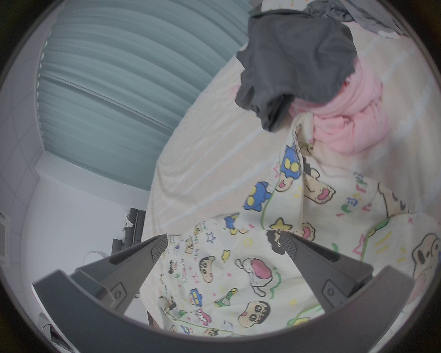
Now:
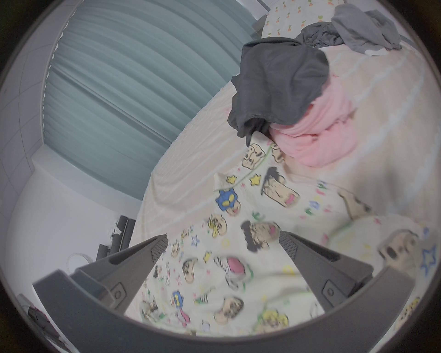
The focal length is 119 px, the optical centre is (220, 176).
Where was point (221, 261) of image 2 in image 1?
[243, 263]
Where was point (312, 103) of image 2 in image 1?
[347, 79]
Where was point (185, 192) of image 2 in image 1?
[194, 183]
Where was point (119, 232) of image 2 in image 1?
[131, 225]
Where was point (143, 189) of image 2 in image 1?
[150, 179]
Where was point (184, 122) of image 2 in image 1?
[184, 107]
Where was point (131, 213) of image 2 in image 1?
[140, 205]
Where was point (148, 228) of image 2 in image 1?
[158, 221]
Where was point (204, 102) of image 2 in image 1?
[203, 85]
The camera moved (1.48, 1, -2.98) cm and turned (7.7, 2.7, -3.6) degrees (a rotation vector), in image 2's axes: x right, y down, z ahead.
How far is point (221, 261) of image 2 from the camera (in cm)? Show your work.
In image 1: (243, 263)
Lens distortion: too large to triangulate
Depth ~ 15.0 cm
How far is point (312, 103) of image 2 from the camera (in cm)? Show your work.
In image 1: (347, 79)
Lens distortion: too large to triangulate
Depth ~ 9.9 cm
